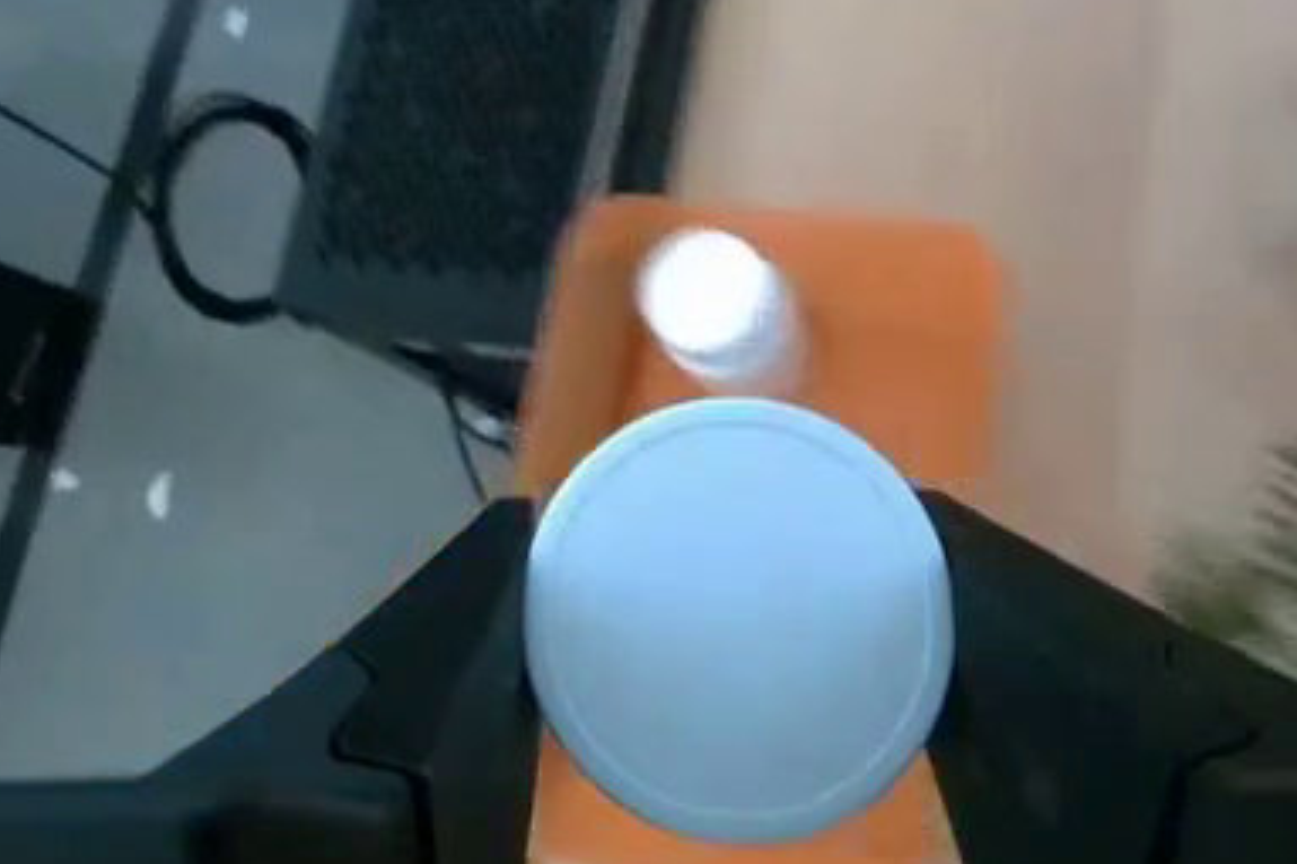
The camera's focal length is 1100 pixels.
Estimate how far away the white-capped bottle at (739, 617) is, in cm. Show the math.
Real size ≈ 3.5 cm
Opposite edges: (739, 398), (739, 841)
Apparent size = 841 - 398 = 443 px
Distance from the camera = focal length · real size / apparent size = 1100 · 3.5 / 443 = 8.7 cm
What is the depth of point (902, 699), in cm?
8.7
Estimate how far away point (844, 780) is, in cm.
8.6
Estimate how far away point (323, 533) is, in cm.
133.5
